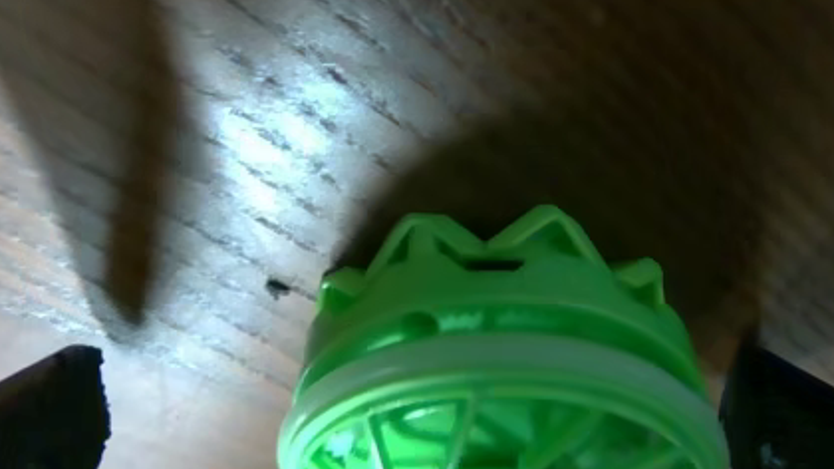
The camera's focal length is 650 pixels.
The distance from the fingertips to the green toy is 3.7 cm.
